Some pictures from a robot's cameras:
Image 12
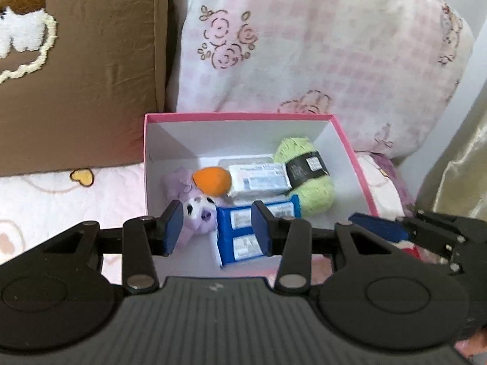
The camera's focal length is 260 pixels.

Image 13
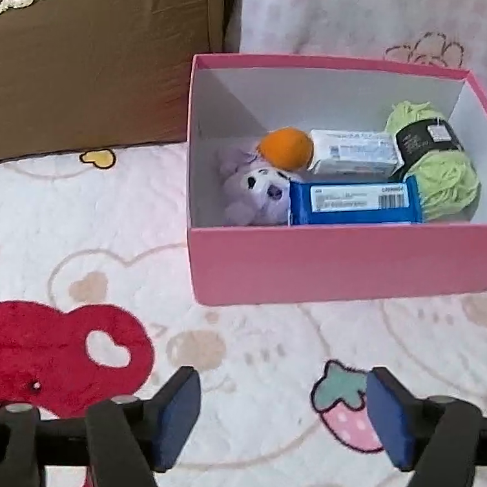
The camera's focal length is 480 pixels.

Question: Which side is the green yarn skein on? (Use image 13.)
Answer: right

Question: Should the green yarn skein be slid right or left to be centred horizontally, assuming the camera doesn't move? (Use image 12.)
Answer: left

